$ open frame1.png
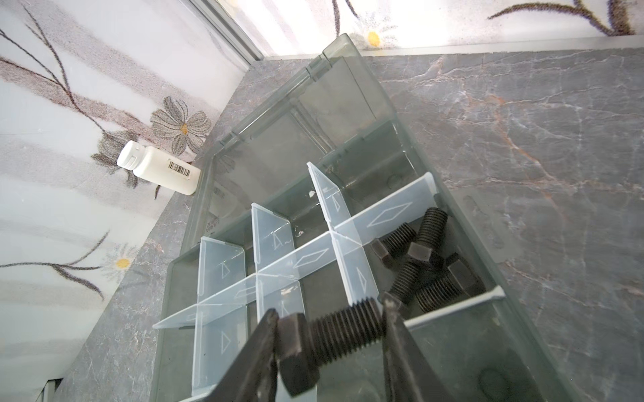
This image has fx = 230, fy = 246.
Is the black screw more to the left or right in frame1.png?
Right

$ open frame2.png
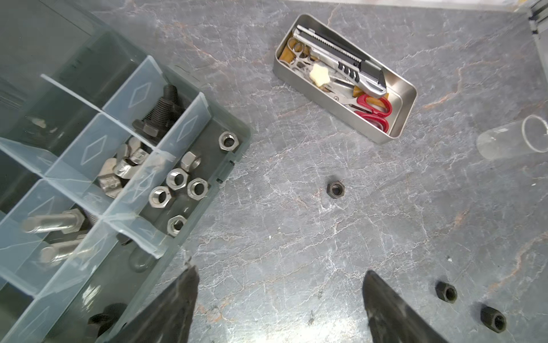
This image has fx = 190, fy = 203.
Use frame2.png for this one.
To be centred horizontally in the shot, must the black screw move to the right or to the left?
Right

